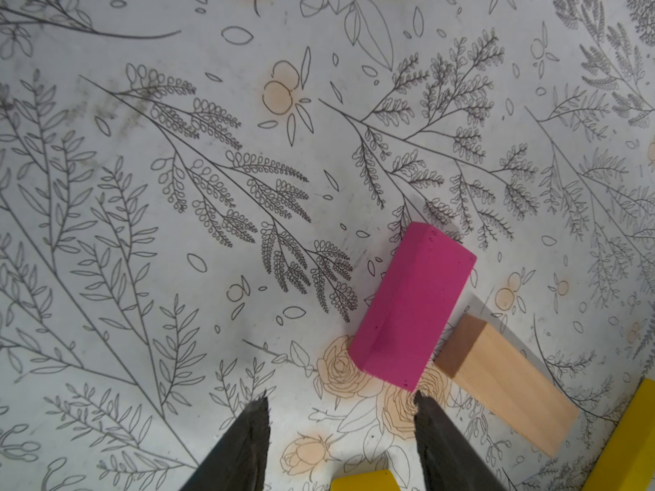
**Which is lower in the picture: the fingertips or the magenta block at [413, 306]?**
In the picture, the fingertips appear lower than the magenta block at [413, 306].

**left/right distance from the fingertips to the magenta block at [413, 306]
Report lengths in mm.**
Estimate: 31 mm right.

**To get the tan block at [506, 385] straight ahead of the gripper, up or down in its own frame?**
Shift down.

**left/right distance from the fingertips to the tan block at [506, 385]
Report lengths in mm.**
Estimate: 82 mm right.

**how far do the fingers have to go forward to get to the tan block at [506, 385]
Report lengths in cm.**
Looks like 3.2 cm.

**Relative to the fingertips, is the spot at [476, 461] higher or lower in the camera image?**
In the camera image, the spot at [476, 461] appears lower than the fingertips.

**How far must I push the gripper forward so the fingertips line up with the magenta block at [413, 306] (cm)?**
I'd say 3.0 cm.

